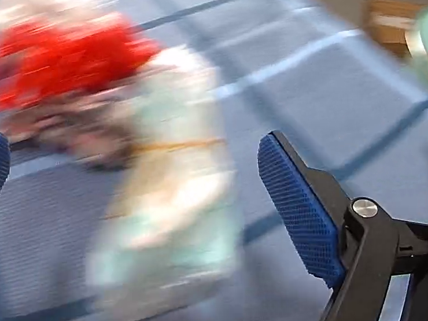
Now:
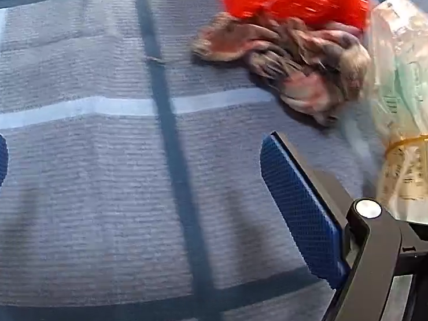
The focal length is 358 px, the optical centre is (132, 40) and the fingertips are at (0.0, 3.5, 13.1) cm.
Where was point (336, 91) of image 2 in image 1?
[116, 142]
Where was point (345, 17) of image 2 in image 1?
[125, 70]
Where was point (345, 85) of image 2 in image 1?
[123, 135]
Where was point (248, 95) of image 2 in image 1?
[44, 162]
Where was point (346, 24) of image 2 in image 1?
[127, 76]
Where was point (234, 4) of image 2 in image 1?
[8, 97]
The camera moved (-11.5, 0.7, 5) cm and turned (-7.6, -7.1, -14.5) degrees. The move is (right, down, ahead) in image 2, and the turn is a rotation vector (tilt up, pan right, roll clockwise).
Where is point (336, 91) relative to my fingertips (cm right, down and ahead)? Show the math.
Same point in image 1: (116, 142)
Lens distortion: too large to triangulate
Estimated depth ≈ 16.7 cm
Right of the camera ≈ 10.9 cm
Down from the camera ≈ 2.7 cm
Offset = (right, down, depth) − fingertips = (10.9, 2.7, 16.7) − (0.0, 3.5, 13.1) = (10.9, -0.8, 3.6) cm
Would closing now pinch that exact spot? no
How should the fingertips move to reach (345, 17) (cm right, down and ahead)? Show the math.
Same point in image 1: (125, 70)
Lens distortion: too large to triangulate
Estimated depth ≈ 18.9 cm
Right of the camera ≈ 12.9 cm
Down from the camera ≈ -1.4 cm
Offset = (right, down, depth) − fingertips = (12.9, -1.4, 18.9) − (0.0, 3.5, 13.1) = (12.9, -4.9, 5.8) cm
Would closing now pinch that exact spot? no
